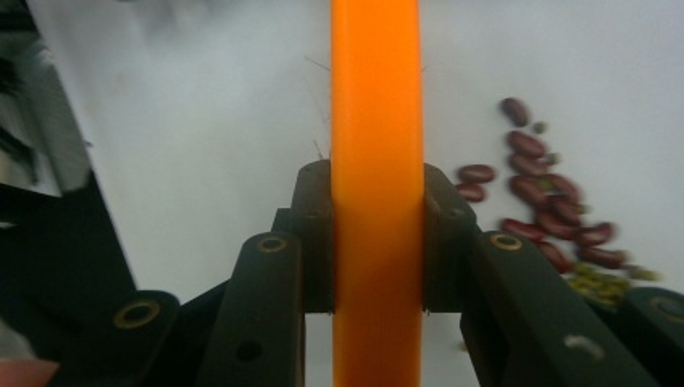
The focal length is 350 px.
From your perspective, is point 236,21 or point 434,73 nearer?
point 434,73

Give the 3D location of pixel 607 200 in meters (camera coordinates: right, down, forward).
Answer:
(0.106, 0.003, 0.139)

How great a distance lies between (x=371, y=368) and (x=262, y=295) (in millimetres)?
33

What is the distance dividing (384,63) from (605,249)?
0.127m

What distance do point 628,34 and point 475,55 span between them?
0.058 metres

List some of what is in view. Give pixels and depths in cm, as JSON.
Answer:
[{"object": "handle", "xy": [378, 192], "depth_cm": 6.9}]

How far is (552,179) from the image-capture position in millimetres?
143

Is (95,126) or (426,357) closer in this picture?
(426,357)

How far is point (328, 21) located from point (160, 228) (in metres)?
0.136

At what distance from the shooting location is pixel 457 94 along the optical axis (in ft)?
0.505

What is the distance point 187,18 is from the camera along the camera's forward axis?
18.7cm

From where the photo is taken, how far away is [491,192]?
14.8 cm

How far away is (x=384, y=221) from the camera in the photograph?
7.0 centimetres

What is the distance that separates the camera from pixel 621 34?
0.461ft

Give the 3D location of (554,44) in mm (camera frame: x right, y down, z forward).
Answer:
(89, -62, 146)

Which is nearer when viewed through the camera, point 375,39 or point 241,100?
point 375,39

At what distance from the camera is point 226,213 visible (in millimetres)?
176

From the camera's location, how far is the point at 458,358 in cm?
14.8
